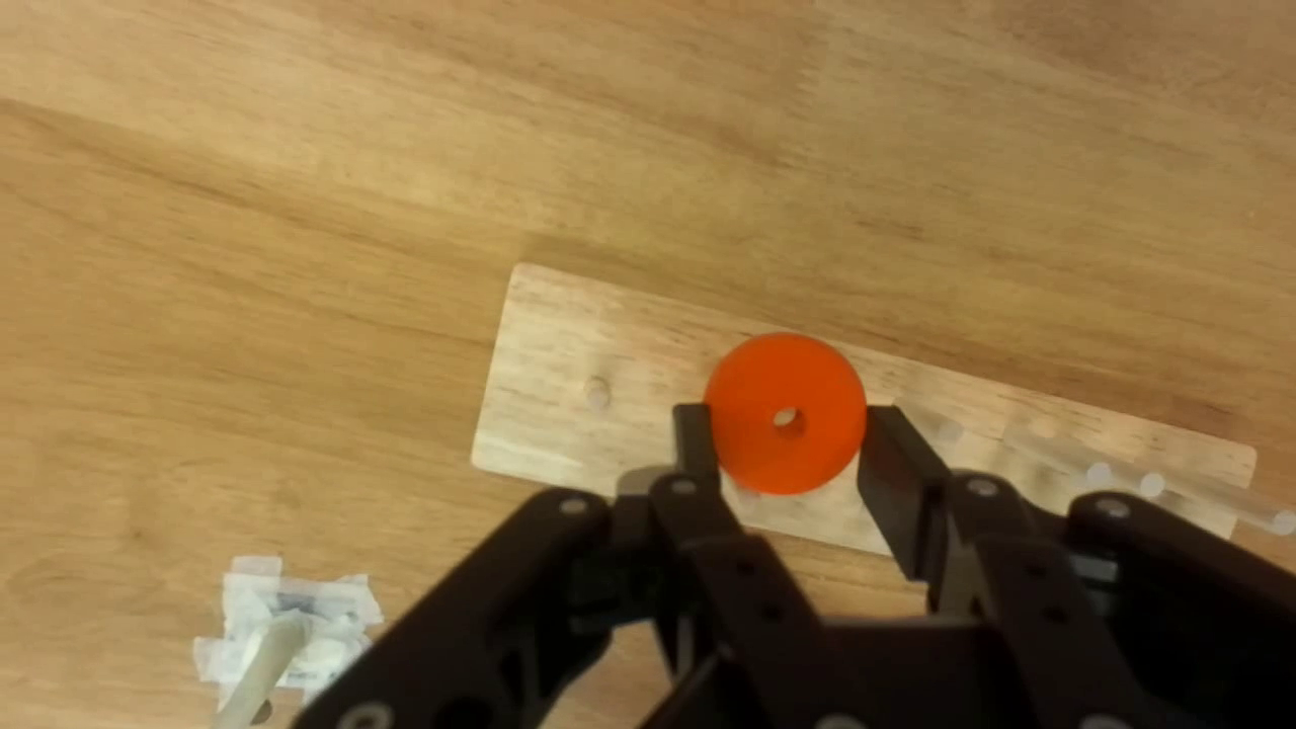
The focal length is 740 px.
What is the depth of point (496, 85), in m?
0.185
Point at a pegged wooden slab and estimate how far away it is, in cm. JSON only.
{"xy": [610, 350], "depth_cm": 19.8}
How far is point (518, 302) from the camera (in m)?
0.193
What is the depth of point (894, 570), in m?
0.219
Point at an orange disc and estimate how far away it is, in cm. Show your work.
Location: (785, 391)
Opposite edges: (771, 334), (805, 491)
Apparent size = √((805 - 771)² + (491 - 334)²) = 161 px
Physical size ≈ 3.6 cm
Distance = focal length · physical size / apparent size = 740 · 3.6 / 161 = 16.5 cm
